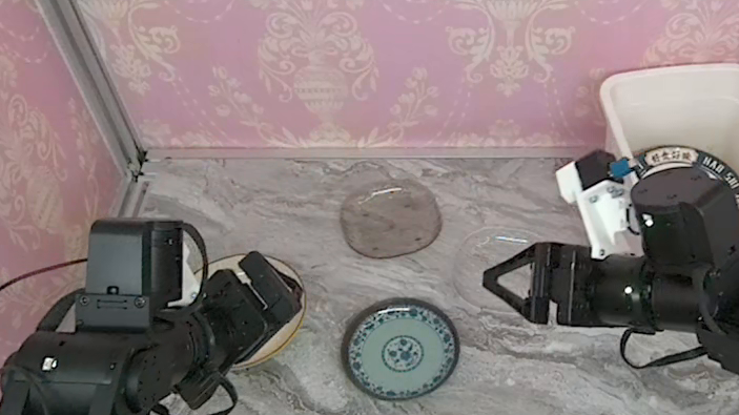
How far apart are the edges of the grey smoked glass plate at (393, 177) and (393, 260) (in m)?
0.132
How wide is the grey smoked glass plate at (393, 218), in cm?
15.4
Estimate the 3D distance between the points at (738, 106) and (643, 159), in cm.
15.1
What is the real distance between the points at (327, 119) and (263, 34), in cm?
17.3
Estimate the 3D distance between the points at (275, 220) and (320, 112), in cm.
18.5
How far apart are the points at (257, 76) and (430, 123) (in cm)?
27.1
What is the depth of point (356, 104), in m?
1.200
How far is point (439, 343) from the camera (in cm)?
101.3
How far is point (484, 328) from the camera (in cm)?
103.4
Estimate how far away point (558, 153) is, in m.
1.260
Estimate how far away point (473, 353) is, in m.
1.010
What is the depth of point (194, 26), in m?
1.091
